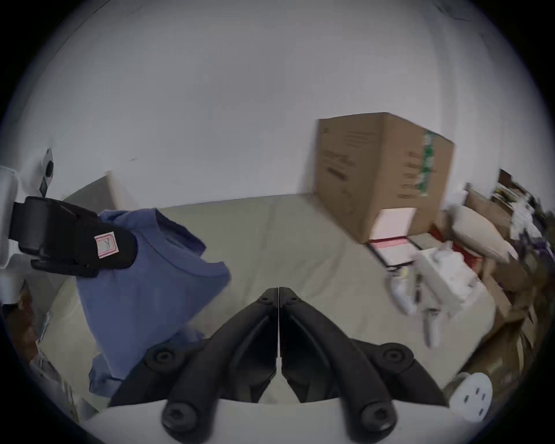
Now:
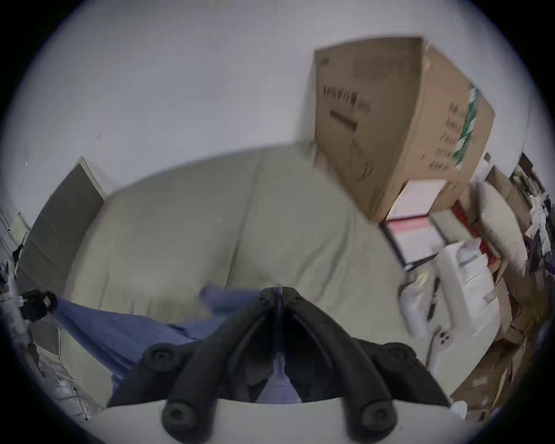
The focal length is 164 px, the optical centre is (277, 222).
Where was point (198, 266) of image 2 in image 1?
[229, 270]
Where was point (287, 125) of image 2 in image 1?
[294, 178]
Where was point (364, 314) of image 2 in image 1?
[361, 299]
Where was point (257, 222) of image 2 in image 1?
[275, 244]
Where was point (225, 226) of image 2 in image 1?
[250, 245]
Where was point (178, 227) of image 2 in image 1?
[208, 244]
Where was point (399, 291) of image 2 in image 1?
[386, 283]
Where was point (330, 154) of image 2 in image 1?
[327, 200]
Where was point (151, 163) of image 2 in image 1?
[176, 194]
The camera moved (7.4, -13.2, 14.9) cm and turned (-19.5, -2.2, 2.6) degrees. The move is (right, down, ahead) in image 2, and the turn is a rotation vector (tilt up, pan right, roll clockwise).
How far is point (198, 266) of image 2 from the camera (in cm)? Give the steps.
Match in image 1: (229, 270)
Lens distortion: too large to triangulate
Depth ~ 38.8 cm
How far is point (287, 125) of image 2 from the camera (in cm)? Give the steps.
Match in image 1: (294, 178)
Lens distortion: too large to triangulate
Depth ~ 73.7 cm
